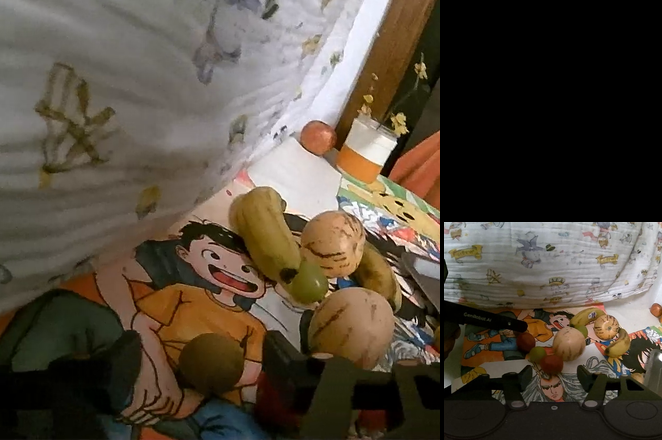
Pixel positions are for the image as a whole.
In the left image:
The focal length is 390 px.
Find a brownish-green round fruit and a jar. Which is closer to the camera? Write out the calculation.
Brownish-green round fruit: pixel (212, 364), depth ≈ 16.1 cm
Jar: pixel (364, 149), depth ≈ 58.3 cm
Depths: 16.1 < 58.3
Closer to the camera: brownish-green round fruit
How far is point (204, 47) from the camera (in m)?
0.13
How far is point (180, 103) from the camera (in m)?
0.14
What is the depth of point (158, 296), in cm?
20.4
